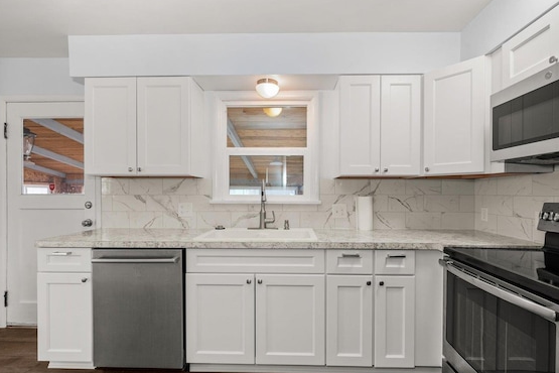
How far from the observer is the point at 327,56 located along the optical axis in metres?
2.58

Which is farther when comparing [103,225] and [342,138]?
[103,225]

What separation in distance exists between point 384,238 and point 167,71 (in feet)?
6.40

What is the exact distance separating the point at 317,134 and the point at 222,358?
1.80 m

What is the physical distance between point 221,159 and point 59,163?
1455mm

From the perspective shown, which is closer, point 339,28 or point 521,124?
point 521,124

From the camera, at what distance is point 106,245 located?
7.48ft

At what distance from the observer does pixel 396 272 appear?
2205mm

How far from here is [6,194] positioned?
3.14 m

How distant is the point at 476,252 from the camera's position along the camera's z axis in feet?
5.92

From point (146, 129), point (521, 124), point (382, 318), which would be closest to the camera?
point (521, 124)

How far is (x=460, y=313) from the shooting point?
1.82 meters

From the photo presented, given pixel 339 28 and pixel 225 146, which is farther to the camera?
pixel 225 146

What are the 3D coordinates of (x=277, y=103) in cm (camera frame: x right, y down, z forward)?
(-2, -69, 297)

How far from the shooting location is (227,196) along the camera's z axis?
3000 mm

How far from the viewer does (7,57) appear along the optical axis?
318 cm

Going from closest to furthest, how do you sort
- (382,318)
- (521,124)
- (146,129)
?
1. (521,124)
2. (382,318)
3. (146,129)

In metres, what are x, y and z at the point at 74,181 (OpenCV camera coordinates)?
(-1.80, -0.04, 3.15)

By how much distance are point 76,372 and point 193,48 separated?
2376mm

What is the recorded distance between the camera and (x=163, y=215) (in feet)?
9.80

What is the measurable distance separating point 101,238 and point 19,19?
5.26ft

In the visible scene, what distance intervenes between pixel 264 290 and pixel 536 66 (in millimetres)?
1942

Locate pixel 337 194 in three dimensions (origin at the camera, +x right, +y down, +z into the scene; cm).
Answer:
(49, 6, 293)
